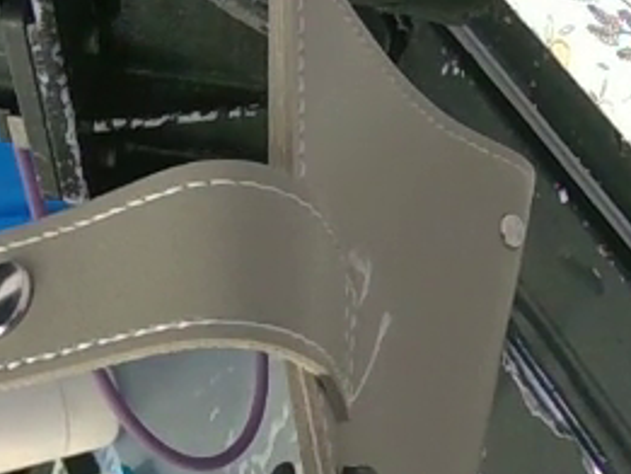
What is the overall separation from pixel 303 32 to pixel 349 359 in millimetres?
45

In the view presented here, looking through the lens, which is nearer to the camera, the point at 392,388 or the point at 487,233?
the point at 392,388

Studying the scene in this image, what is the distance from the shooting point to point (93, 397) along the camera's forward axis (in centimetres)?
75.5

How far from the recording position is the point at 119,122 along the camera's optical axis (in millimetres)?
205

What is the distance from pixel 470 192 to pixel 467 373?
0.109 feet

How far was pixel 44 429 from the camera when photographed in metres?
0.73

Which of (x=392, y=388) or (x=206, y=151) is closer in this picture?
(x=392, y=388)

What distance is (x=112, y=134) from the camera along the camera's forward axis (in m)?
0.20

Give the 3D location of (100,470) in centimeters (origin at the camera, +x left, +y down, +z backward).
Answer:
(17.1, 18.6, -81.9)

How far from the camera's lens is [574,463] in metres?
0.39

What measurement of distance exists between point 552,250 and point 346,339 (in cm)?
26.5

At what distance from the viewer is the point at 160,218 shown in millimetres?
119

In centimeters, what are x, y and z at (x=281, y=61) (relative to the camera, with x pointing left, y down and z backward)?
(0.4, -2.2, -13.9)

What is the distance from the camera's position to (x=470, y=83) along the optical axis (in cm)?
42.6

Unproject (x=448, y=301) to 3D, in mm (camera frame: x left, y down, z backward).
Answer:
(-24, 12, -185)

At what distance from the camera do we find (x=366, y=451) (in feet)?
0.52

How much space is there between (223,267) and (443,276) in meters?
0.07

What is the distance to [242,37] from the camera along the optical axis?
0.20m

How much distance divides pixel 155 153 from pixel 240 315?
9.9 centimetres

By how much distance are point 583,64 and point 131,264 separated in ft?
0.95
